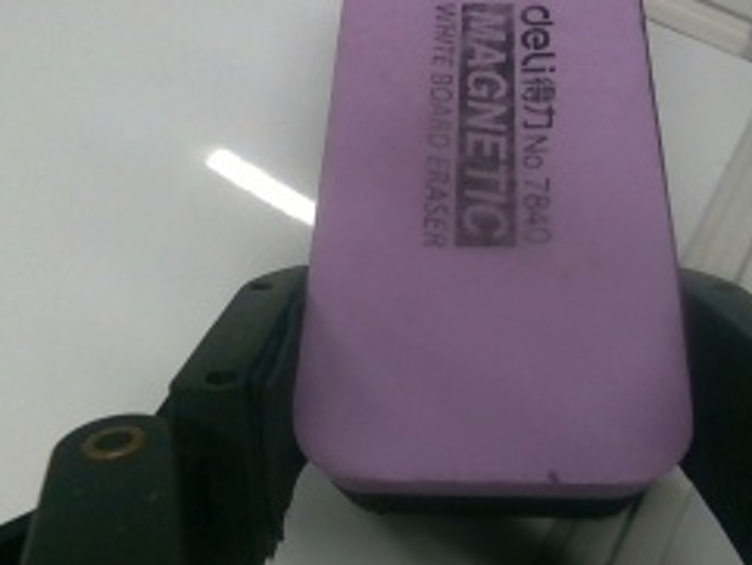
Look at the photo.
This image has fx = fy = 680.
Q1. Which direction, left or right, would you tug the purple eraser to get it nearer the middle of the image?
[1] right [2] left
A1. 2

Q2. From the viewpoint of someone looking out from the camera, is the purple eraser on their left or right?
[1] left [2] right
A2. 2

